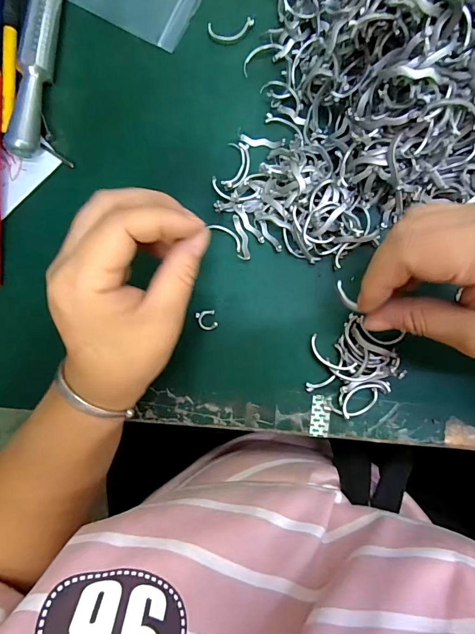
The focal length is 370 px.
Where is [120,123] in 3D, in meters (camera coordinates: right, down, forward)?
(-0.088, -0.147, 0.279)

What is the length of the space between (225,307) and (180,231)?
0.295 ft

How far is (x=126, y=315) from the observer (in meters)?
0.175

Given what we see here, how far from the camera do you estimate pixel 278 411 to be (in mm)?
256

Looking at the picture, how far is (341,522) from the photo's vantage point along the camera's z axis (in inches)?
8.68

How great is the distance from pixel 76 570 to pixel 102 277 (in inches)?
4.84

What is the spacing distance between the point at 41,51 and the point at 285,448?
365mm

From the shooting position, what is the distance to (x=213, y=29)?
10.52 inches

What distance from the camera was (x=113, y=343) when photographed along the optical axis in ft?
0.582

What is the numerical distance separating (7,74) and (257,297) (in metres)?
0.249

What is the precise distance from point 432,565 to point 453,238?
6.26 inches

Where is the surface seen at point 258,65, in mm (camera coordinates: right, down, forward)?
(15, -180, 263)

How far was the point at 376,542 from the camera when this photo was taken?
0.636 ft

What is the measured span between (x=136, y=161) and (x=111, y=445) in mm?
203

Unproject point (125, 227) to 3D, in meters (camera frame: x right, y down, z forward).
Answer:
(-0.050, -0.040, 0.165)

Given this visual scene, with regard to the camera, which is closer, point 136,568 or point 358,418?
point 136,568

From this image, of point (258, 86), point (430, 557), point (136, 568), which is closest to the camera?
point (136, 568)

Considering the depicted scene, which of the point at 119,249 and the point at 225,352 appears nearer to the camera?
the point at 119,249

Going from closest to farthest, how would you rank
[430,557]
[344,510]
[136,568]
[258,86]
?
[136,568], [430,557], [344,510], [258,86]

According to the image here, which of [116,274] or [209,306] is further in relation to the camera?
[209,306]

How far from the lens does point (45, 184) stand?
27.6 cm

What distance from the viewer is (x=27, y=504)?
0.699ft

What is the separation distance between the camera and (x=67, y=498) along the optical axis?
0.731 feet
